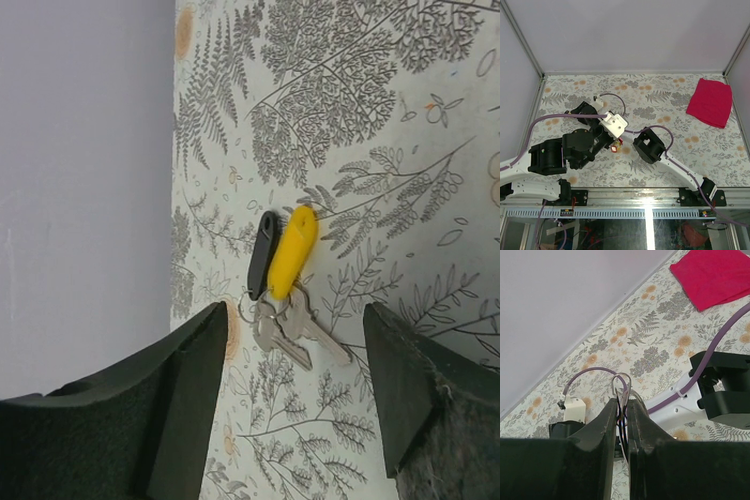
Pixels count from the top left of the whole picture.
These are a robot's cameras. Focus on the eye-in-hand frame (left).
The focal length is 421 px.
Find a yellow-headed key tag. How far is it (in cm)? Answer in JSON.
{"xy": [293, 252], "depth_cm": 18.9}
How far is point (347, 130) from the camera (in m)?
0.166
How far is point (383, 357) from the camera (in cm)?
12.3
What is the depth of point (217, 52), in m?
0.276
